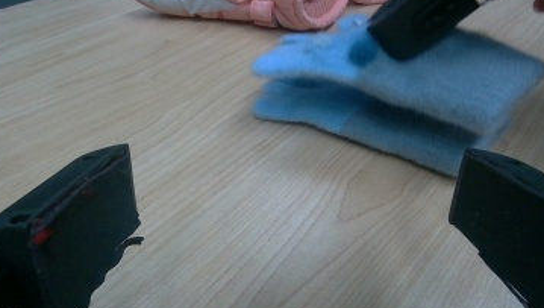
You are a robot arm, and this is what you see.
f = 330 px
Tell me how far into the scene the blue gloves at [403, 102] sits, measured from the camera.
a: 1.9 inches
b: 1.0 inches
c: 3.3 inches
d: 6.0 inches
d
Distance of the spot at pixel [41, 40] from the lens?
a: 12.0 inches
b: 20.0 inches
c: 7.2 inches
a
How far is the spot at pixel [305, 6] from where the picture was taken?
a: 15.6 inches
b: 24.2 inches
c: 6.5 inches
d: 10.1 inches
d
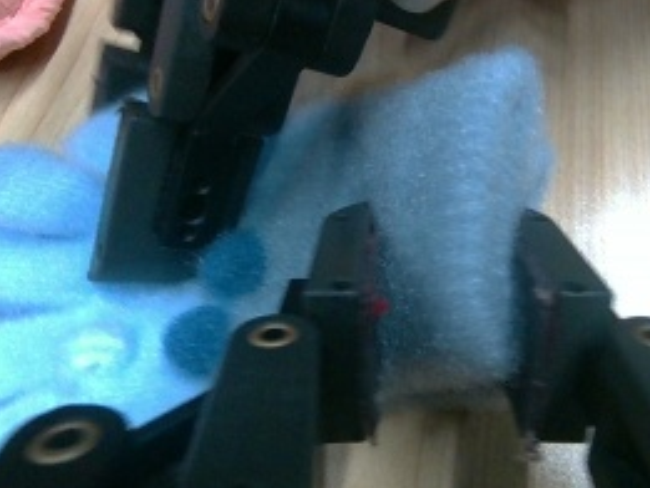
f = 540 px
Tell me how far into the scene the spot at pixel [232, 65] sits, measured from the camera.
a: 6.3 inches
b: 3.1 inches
b
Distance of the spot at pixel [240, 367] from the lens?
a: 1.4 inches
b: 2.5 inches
b
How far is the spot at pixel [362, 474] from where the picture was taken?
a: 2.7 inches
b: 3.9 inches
b
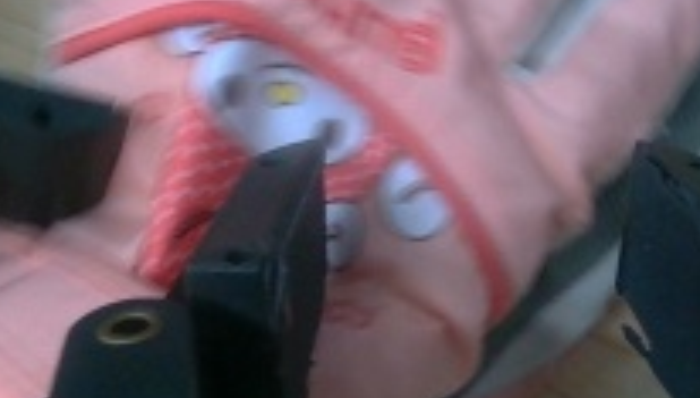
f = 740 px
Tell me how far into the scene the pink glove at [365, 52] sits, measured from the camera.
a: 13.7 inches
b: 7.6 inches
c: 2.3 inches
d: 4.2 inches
d
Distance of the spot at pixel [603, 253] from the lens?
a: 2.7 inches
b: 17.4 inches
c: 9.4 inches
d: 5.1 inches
d
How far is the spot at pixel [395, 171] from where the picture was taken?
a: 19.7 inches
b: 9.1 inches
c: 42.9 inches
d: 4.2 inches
d
